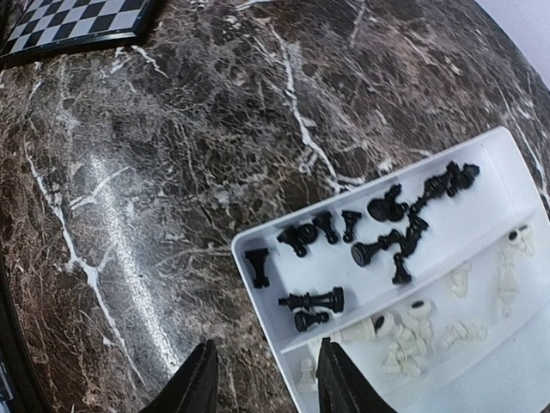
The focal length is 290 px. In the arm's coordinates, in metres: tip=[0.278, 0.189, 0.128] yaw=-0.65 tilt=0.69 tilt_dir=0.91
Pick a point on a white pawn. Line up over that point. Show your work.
White pawn: at (306, 383)
Going straight down, the gripper lands at: (268, 322)
Gap right in the picture ~ 0.028 m
Gap up in the picture ~ -0.049 m
Picture right, in the arm's axes = (cos(yaw), sin(yaw)) = (cos(-0.65), sin(-0.65)) = (0.796, -0.605)
Picture up, in the arm's axes = (-sin(yaw), cos(yaw)) = (0.605, 0.796)
Move = gap right * picture right + gap up * picture up = 0.028 * (0.796, -0.605) + (-0.049) * (0.605, 0.796) = (-0.007, -0.056) m
Target = tip + move = (0.278, 0.189) + (-0.007, -0.056) = (0.271, 0.133) m
Length of the move = sqrt((-0.007)**2 + (-0.056)**2) = 0.056 m
Lined up to begin with (within 0.02 m)? 0.056 >= 0.02, so no
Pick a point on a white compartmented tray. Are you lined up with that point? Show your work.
White compartmented tray: at (468, 221)
Going straight down, the gripper lands at: (268, 322)
Gap right in the picture ~ 0.178 m
Gap up in the picture ~ 0.066 m
Picture right, in the arm's axes = (cos(yaw), sin(yaw)) = (cos(-0.65), sin(-0.65)) = (0.796, -0.605)
Picture up, in the arm's axes = (-sin(yaw), cos(yaw)) = (0.605, 0.796)
Move = gap right * picture right + gap up * picture up = 0.178 * (0.796, -0.605) + 0.066 * (0.605, 0.796) = (0.182, -0.055) m
Target = tip + move = (0.278, 0.189) + (0.182, -0.055) = (0.460, 0.134) m
Length of the move = sqrt(0.182**2 + (-0.055)**2) = 0.190 m
Lined up (within 0.02 m)? 0.190 >= 0.02, so no
